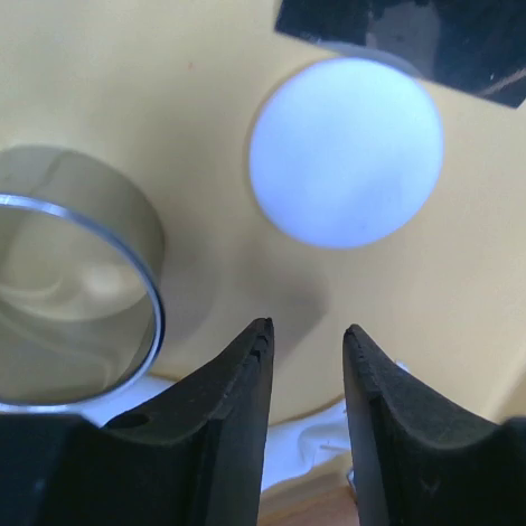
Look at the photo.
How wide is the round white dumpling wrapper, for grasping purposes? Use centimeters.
5.3 centimeters.
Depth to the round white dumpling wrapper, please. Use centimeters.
12.8 centimeters.
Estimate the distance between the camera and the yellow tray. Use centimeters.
11.6 centimeters.
